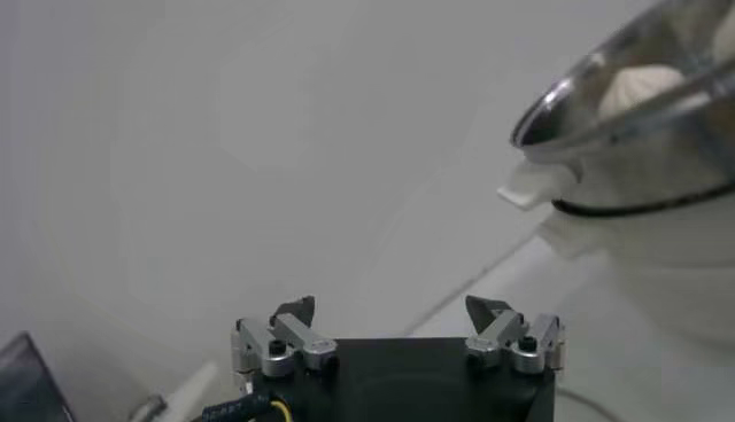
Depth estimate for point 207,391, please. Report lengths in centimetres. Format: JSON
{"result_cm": 73.3}
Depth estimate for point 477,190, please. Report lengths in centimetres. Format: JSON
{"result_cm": 65.4}
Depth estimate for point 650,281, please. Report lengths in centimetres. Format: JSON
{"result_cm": 30.0}
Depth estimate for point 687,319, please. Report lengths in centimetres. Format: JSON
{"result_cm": 29.6}
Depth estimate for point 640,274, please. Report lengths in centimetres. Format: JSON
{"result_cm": 30.6}
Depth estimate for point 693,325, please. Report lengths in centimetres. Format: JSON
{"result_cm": 29.6}
